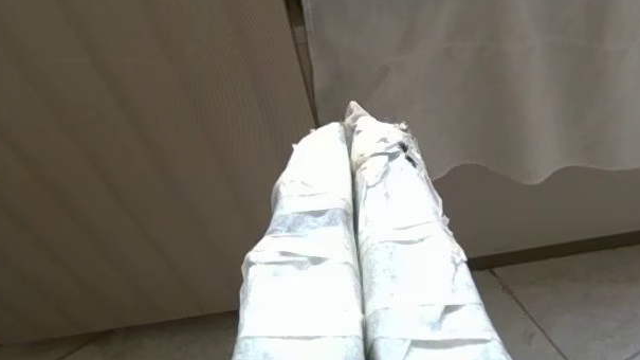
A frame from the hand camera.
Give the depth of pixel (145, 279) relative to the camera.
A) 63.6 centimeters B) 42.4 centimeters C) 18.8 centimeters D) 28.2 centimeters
A)

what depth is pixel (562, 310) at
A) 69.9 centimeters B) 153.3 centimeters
A)

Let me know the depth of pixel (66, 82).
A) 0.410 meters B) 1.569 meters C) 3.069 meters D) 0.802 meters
A)

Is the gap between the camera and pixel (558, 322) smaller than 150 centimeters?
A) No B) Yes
B)

